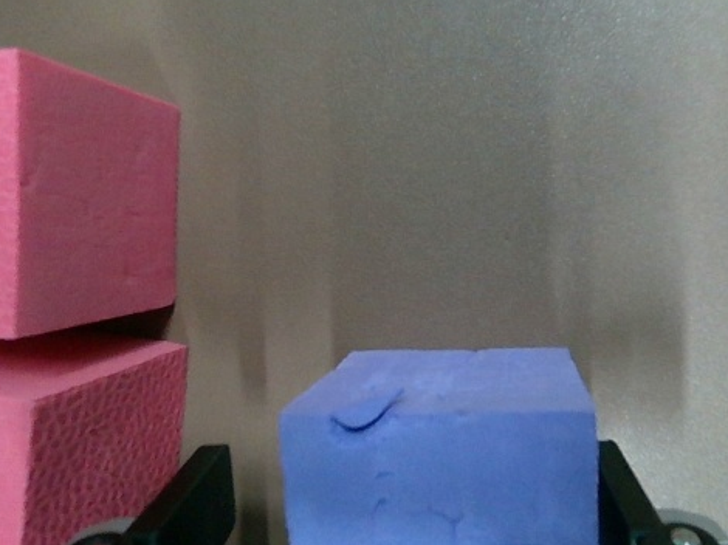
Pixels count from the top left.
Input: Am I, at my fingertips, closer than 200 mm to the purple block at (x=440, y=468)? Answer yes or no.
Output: yes
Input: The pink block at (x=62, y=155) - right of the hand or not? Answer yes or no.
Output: no
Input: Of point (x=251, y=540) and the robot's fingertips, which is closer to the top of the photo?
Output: the robot's fingertips
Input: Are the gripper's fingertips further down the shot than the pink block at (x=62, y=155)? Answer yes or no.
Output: yes
